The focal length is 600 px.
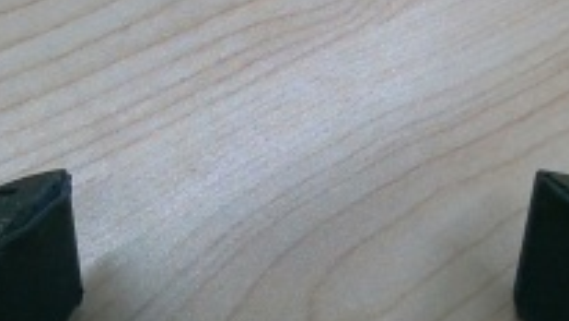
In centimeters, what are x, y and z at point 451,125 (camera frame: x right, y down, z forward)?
(3.3, -0.7, 12.1)

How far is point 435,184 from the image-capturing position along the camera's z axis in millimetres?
115

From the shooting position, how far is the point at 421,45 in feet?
0.431

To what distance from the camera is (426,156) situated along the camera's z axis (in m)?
0.118

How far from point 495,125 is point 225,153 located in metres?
0.054

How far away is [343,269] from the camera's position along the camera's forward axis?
0.105m

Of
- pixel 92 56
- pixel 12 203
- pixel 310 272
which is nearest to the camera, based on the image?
pixel 12 203

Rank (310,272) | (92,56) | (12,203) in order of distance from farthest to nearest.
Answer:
1. (92,56)
2. (310,272)
3. (12,203)

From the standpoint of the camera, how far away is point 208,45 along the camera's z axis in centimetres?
12.9

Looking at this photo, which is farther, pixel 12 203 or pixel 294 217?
pixel 294 217

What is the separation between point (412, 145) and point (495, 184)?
17mm

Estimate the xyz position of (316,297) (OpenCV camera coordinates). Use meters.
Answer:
(0.005, 0.024, 0.102)

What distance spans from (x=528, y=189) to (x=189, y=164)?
64 mm

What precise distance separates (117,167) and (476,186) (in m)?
0.068

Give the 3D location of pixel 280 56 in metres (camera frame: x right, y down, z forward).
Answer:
(-0.001, -0.021, 0.128)

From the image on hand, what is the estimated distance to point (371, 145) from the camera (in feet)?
0.388

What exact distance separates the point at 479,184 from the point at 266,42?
0.052 metres

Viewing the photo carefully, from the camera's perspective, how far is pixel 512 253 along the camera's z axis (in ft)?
0.355

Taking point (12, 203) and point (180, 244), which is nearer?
point (12, 203)

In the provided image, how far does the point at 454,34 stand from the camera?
0.133 meters

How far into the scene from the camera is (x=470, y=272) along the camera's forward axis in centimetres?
10.6

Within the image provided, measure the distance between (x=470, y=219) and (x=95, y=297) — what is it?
69mm

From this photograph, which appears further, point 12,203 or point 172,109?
point 172,109
